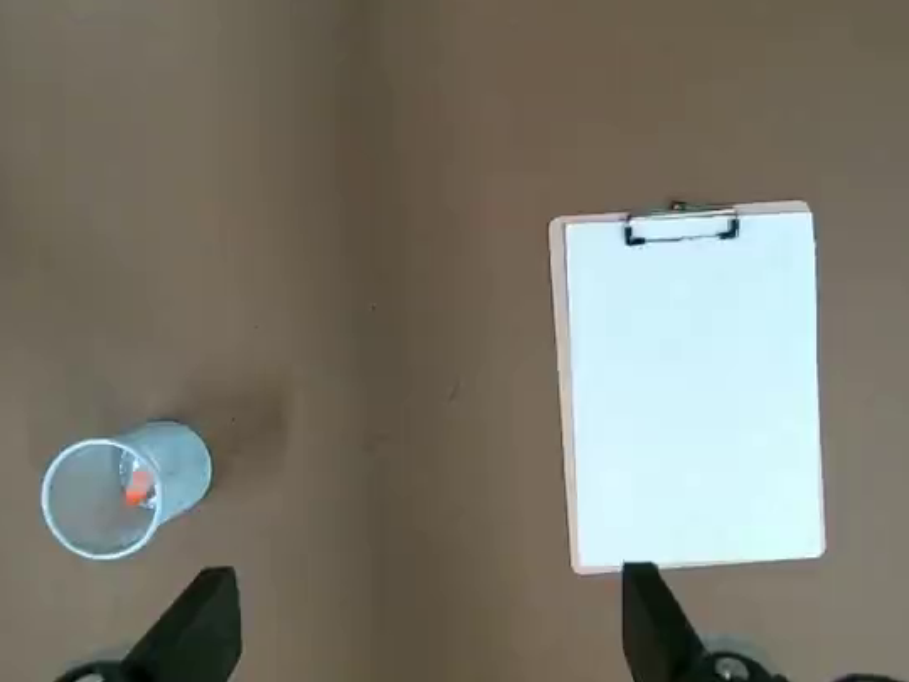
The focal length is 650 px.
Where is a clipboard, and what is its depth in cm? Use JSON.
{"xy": [684, 302], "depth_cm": 56.1}
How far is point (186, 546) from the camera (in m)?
0.572
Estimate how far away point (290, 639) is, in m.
0.575
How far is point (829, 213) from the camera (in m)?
0.559
